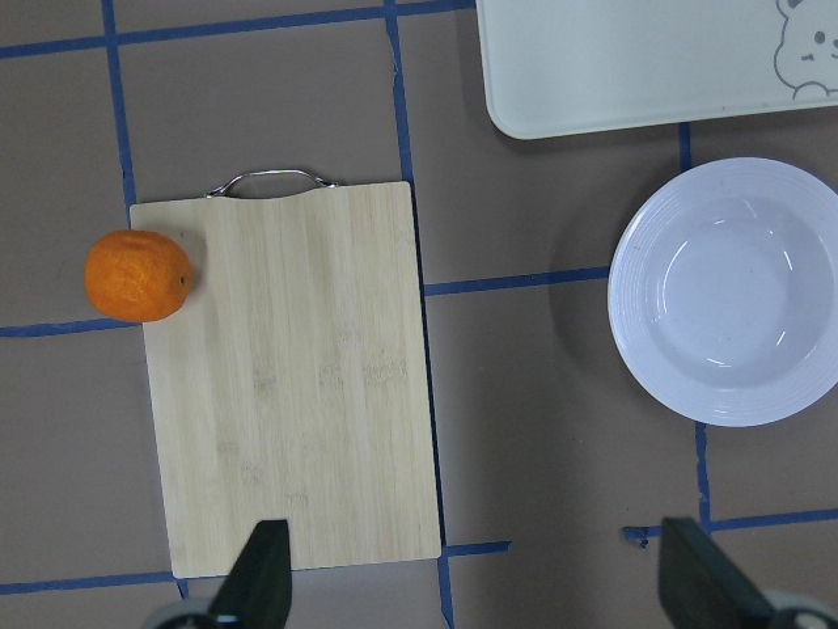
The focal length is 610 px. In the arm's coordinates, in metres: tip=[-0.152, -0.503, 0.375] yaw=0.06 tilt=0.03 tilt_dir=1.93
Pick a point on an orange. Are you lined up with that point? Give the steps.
Orange: pixel (138, 271)
Where the gripper would land: (440, 348)
Gap right in the image ≈ -0.228 m
Gap up in the image ≈ 0.070 m
Image right, in the arm's axes = (cos(yaw), sin(yaw)) = (cos(0.06), sin(0.06)) = (0.998, 0.060)
Image up, in the arm's axes = (-sin(yaw), cos(yaw)) = (-0.060, 0.998)
Move = gap right · image right + gap up · image up = -0.228 · (0.998, 0.060) + 0.070 · (-0.060, 0.998) = (-0.232, 0.056) m
Goal = tip + move = (-0.152, -0.503) + (-0.232, 0.056) = (-0.384, -0.447) m
Length of the move = √((-0.232)² + 0.056²) = 0.239 m
Lined up (within 0.02 m)? 0.239 ≥ 0.02, so no
